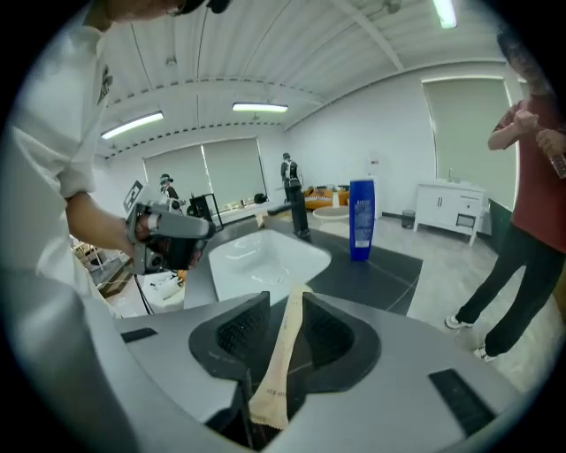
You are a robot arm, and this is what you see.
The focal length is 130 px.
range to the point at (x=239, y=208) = 167 inches
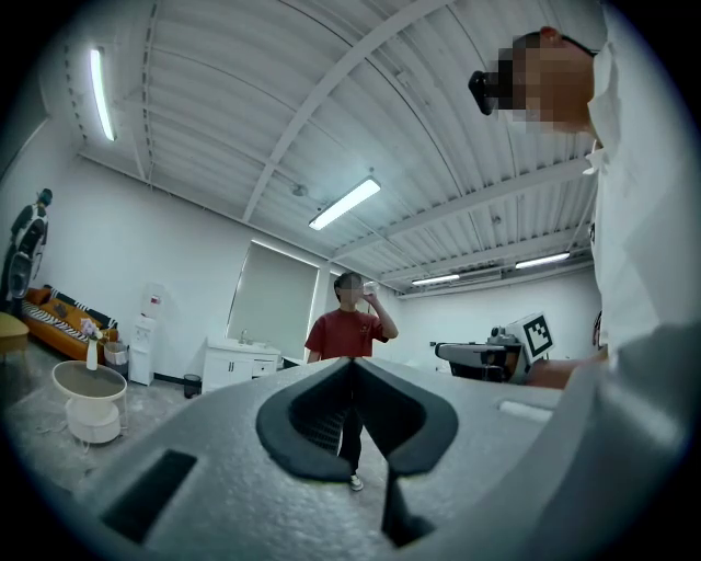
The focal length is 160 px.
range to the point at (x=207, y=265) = 85 inches
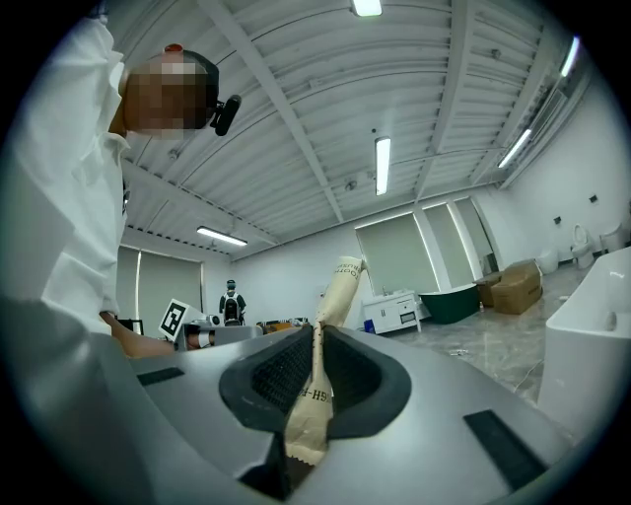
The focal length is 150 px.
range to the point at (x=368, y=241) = 140 inches
